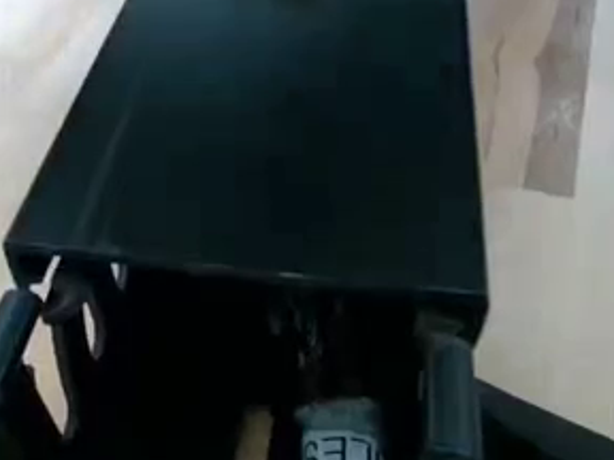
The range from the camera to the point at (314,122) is 3.9 inches.
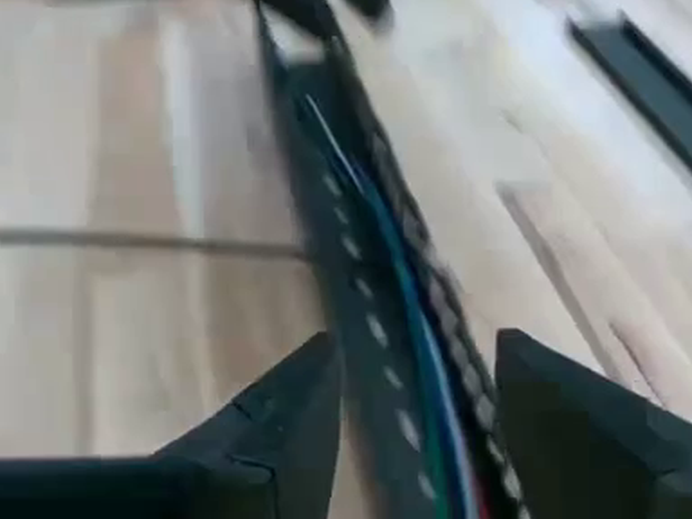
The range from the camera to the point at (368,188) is 13.0 inches.
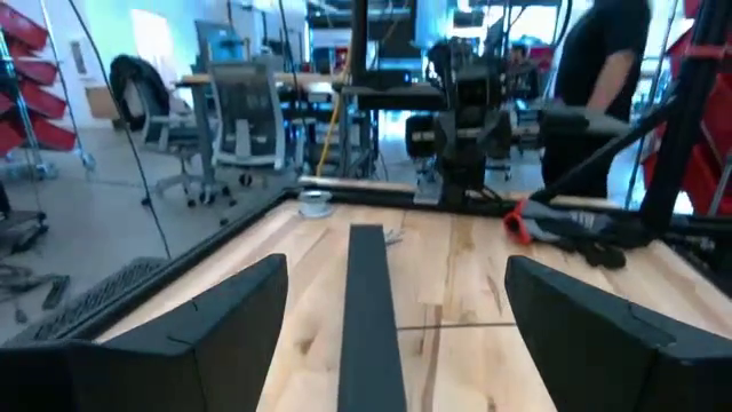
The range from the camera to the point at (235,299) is 3.0 inches.
